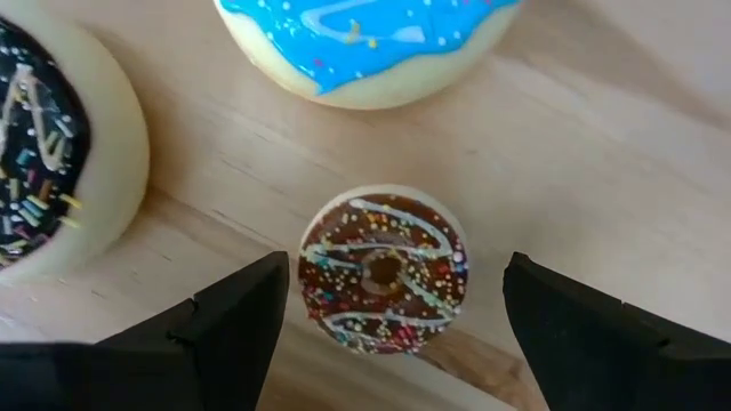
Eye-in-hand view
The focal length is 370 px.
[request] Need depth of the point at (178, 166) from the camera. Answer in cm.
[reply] The point at (178, 166) sits about 12.1 cm away.
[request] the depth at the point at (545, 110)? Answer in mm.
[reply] Its depth is about 115 mm.
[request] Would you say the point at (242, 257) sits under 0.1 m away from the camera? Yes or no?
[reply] No
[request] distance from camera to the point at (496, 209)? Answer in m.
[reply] About 0.119 m from the camera.
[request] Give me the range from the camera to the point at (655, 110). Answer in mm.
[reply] It's 113 mm away.
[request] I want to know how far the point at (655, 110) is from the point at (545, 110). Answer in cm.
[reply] My estimate is 3.3 cm.
